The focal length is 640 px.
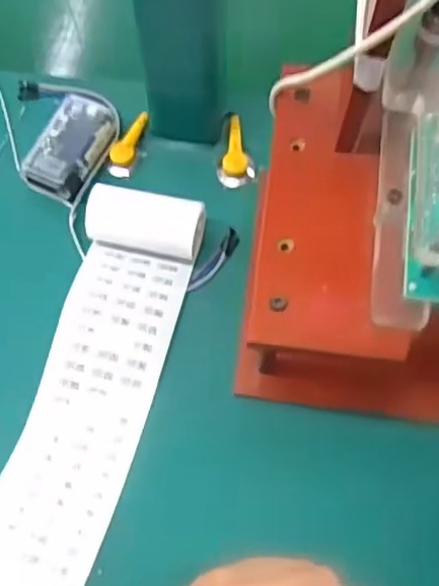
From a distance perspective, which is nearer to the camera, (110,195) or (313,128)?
(313,128)

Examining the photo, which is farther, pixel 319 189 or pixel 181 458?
pixel 181 458

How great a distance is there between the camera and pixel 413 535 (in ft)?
1.149

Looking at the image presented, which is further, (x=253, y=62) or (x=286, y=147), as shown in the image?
(x=253, y=62)

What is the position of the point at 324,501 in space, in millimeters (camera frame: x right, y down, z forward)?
(60, 118, 360)

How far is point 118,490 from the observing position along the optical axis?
34.6cm

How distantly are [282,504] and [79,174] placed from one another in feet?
0.783

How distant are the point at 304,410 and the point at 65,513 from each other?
14.5 cm

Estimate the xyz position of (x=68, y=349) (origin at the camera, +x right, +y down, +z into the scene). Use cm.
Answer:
(-8.8, 3.3, 37.0)

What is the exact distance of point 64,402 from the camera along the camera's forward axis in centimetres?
36.8

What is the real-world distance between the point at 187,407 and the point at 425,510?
5.67 inches

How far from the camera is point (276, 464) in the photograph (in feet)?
1.195

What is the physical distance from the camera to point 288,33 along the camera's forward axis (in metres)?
0.424

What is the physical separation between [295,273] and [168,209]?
0.117 meters

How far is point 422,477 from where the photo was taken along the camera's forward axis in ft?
1.168

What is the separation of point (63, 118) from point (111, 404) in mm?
192

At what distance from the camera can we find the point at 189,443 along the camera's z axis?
1.179 ft

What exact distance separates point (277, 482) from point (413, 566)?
3.37 inches

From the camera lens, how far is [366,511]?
0.357m

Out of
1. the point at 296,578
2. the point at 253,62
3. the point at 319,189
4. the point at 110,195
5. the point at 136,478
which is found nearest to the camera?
the point at 296,578

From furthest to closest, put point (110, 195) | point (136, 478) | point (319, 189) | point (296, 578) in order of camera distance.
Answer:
point (110, 195) > point (136, 478) > point (319, 189) > point (296, 578)

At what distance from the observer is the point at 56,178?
1.354 feet

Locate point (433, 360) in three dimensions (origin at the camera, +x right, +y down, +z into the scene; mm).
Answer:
(118, 37, 358)
